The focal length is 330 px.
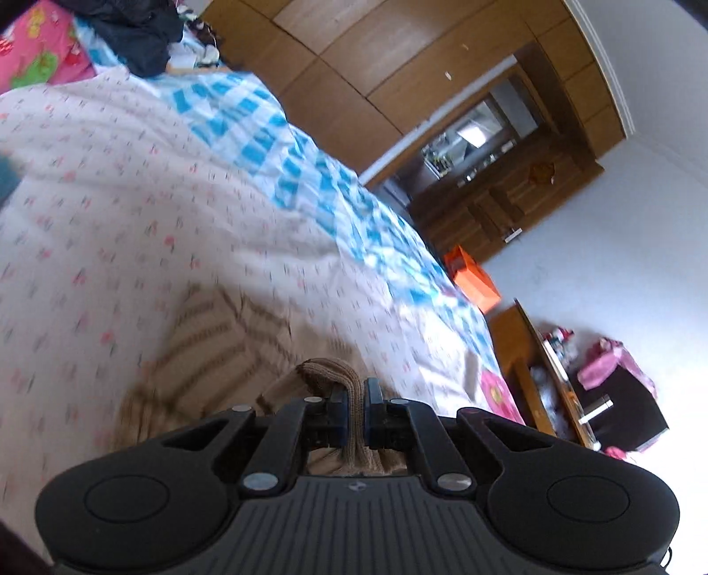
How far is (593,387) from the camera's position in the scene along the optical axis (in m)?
1.43

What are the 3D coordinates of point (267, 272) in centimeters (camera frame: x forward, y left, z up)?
(43.1, 11.9, 4.7)

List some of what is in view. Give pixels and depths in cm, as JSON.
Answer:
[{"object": "blue-and-white checked blanket", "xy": [283, 146], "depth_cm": 78.7}, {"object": "cherry-print bedsheet", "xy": [132, 230], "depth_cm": 28.4}, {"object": "orange box", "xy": [473, 278], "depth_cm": 132.8}, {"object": "cluttered side table", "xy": [552, 380], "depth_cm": 139.5}]

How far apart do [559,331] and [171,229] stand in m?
2.13

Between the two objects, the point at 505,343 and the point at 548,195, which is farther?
the point at 548,195

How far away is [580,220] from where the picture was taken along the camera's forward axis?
2.13 m

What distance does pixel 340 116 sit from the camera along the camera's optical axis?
1944 mm

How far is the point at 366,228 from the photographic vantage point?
90.2cm

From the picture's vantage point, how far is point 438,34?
153.4 cm

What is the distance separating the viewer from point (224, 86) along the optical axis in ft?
2.52

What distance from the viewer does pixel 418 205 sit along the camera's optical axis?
3878mm

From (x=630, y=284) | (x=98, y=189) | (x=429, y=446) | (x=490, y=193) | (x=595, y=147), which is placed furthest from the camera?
(x=490, y=193)

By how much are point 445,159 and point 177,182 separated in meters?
5.08

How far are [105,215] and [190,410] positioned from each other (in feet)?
0.72

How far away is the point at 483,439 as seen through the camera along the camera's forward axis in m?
0.07

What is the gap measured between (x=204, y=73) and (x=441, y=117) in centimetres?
223.3

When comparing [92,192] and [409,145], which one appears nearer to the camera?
[92,192]

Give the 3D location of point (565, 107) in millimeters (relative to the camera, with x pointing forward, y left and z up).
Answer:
(1943, -1722, 1650)
